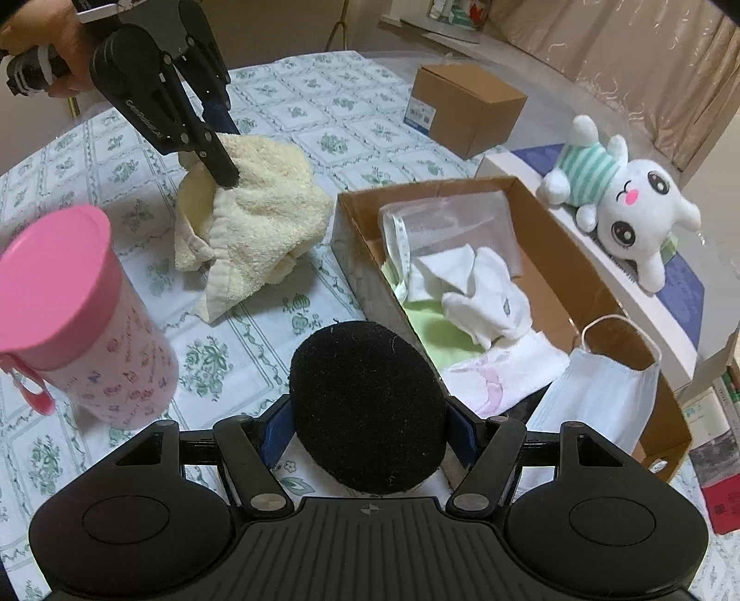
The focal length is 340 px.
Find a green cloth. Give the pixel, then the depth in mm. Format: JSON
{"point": [435, 324], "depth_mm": 276}
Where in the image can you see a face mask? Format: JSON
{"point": [597, 392]}
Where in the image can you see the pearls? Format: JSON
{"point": null}
